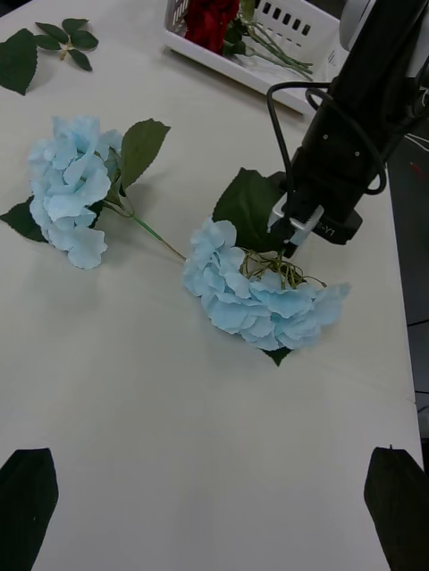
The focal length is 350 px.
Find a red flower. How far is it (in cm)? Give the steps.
Location: (207, 24)
Endpoints: (188, 13), (226, 26)
Size in pixels = √((226 - 188)² + (26 - 13)²) = 40 px
Real size ≈ 7.7 cm
Distance from the camera = focal length × real size / size in pixels = 350 × 7.7 / 40 = 67.4 cm
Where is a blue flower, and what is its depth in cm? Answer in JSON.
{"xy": [265, 314], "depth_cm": 34.2}
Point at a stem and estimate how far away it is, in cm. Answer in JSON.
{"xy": [143, 225], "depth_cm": 41.5}
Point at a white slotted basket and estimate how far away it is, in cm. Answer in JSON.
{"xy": [301, 30], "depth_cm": 78.6}
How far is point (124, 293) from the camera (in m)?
0.369
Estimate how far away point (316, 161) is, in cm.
34.6
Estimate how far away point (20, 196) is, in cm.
38.4
